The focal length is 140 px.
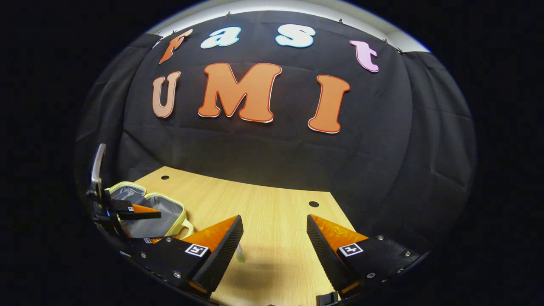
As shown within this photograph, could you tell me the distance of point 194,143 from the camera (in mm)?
615

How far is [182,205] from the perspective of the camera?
0.365 metres

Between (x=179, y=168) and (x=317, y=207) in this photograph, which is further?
(x=179, y=168)

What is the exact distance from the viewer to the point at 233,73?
47.1 centimetres

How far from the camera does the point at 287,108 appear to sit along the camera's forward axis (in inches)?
20.77

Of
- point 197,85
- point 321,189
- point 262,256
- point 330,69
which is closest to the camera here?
point 262,256

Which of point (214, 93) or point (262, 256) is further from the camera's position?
point (214, 93)

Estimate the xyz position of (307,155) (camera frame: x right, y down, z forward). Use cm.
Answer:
(15.6, -0.6, 60.7)

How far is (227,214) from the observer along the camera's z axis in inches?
18.23

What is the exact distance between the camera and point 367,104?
481 mm

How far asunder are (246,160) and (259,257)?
476 mm

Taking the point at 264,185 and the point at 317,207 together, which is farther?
the point at 264,185

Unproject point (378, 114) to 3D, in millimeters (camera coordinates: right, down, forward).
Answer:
(514, -234, 491)

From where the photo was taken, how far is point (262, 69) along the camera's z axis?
46.2 cm

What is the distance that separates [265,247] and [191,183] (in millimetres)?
517

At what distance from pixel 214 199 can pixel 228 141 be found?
307 mm

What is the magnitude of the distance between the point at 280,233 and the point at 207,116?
0.629 metres

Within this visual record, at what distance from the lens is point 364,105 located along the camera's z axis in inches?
19.08

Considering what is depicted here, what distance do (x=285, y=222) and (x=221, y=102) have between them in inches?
24.57

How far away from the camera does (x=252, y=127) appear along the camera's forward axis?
1.865ft

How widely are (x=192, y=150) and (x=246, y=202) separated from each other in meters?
0.418

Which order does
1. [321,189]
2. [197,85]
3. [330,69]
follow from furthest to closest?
[321,189]
[197,85]
[330,69]

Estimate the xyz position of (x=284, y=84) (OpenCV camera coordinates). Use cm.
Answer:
(4.8, -33.4, 48.7)
